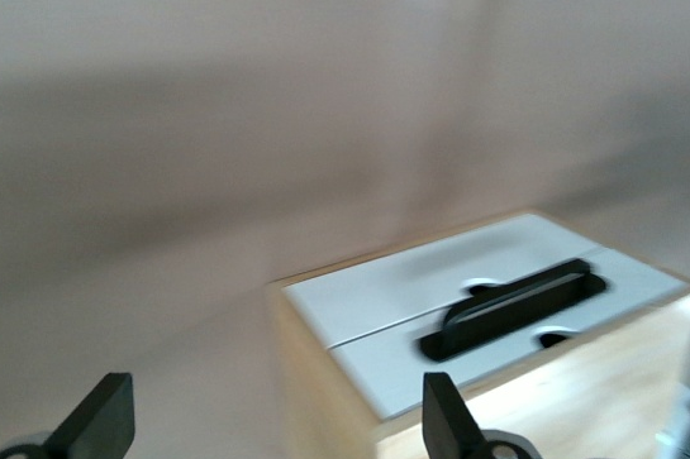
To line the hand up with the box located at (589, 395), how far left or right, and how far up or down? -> Just 238 mm right and 120 mm down.
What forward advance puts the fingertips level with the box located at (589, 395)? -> 225 mm in the pointing direction.
